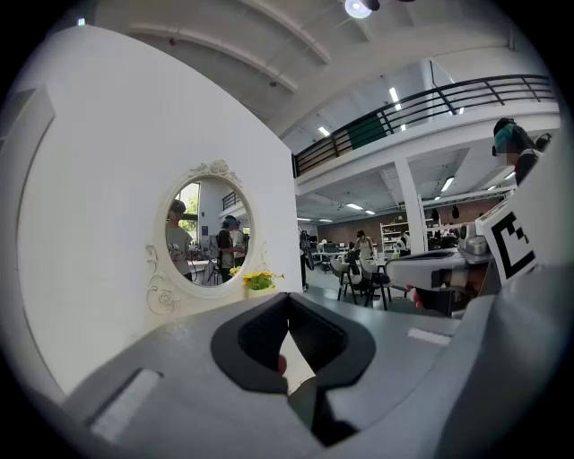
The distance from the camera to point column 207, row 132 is 62.3 centimetres.
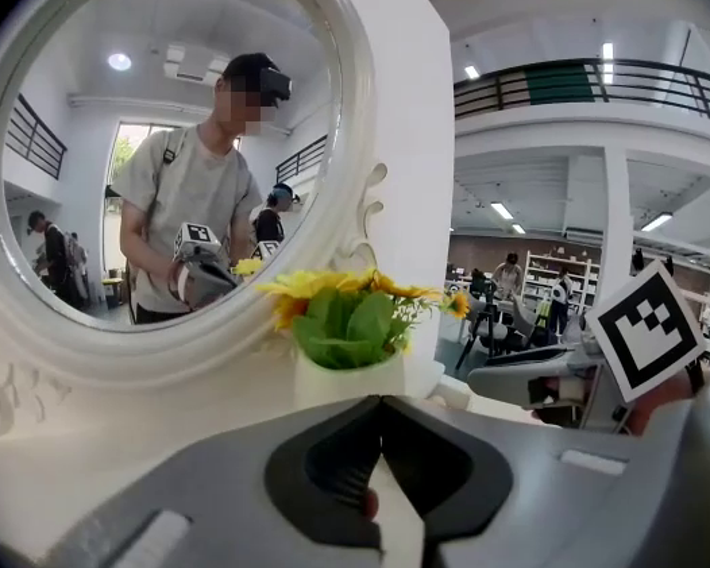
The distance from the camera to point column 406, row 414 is 7.5 centimetres.
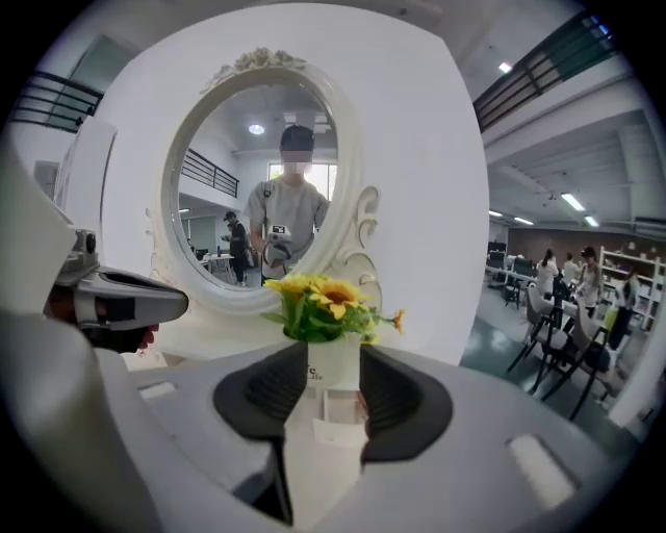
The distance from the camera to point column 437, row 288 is 34.6 centimetres.
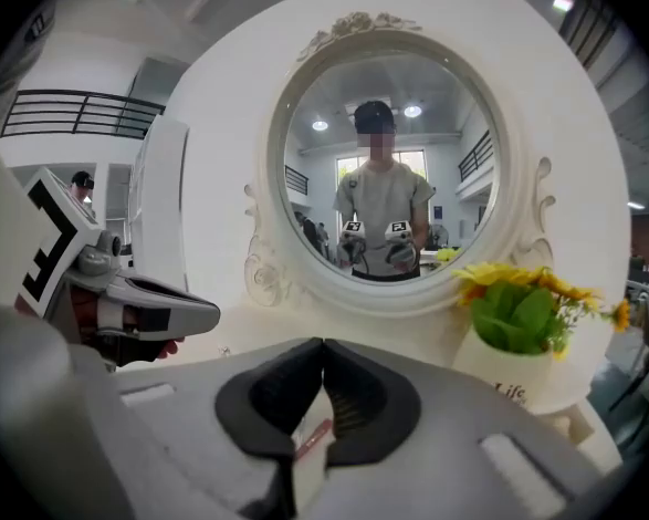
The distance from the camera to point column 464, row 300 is 19.2 centimetres.
